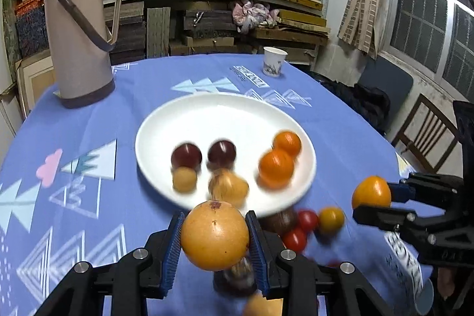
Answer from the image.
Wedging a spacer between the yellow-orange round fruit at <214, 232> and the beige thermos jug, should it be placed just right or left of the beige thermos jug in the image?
right
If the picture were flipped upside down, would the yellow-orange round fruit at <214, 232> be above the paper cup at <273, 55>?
yes
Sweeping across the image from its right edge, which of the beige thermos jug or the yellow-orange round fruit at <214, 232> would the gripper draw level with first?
the yellow-orange round fruit
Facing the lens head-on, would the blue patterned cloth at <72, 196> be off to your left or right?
right
